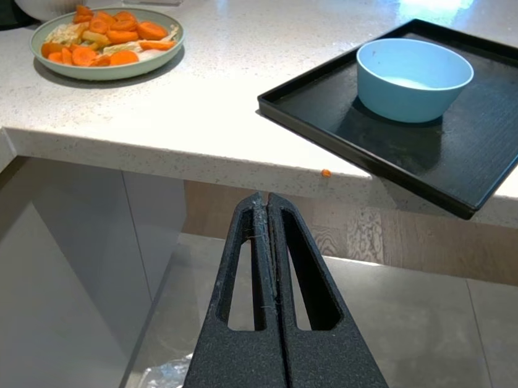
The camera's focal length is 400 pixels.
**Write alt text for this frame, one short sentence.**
A black gripper points toward a speckled white counter with a plate of sliced carrots and a blue bowl on a black tray.

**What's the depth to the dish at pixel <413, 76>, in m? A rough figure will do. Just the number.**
0.47

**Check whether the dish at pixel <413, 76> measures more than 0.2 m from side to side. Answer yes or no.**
no

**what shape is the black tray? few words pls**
Flat rectangle with raised edges

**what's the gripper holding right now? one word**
Nothing

